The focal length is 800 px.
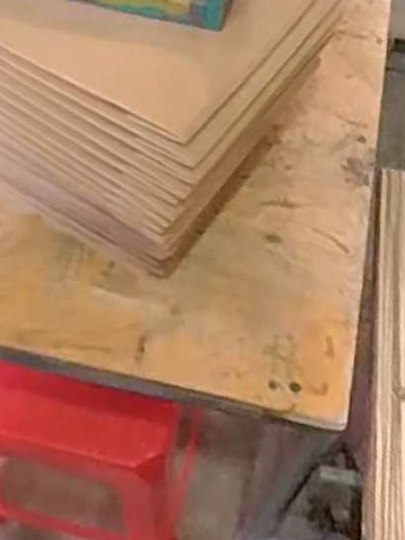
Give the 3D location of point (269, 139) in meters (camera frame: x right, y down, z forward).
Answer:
(0.068, -0.133, 0.803)

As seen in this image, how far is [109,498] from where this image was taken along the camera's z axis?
1356 millimetres

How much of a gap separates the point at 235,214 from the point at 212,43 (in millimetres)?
211

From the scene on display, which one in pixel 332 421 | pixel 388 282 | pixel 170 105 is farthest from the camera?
pixel 388 282

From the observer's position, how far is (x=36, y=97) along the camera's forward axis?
1.977 ft

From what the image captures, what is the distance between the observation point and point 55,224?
739mm

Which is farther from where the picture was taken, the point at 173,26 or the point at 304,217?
the point at 304,217

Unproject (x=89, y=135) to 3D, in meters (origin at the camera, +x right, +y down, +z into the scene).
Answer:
(-0.085, -0.101, 0.593)

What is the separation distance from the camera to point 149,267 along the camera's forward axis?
0.725 metres

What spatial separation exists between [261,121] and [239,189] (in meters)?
0.181

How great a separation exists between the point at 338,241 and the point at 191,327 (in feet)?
0.544

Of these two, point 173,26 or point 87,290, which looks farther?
point 87,290

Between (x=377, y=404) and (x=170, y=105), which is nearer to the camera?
(x=170, y=105)

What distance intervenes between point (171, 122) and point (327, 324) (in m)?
0.258

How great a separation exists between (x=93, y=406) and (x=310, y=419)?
15.30 inches

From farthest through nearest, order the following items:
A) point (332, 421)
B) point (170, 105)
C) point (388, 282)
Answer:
point (388, 282) > point (332, 421) > point (170, 105)

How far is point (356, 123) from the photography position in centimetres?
82.9

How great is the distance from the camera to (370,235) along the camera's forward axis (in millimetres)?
772

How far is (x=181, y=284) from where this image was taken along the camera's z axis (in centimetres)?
72.9

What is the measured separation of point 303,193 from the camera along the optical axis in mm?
785

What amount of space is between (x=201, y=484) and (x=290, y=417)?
2.682ft

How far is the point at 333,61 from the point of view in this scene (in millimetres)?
863

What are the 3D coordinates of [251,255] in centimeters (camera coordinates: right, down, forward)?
(4.6, -1.5, 75.2)
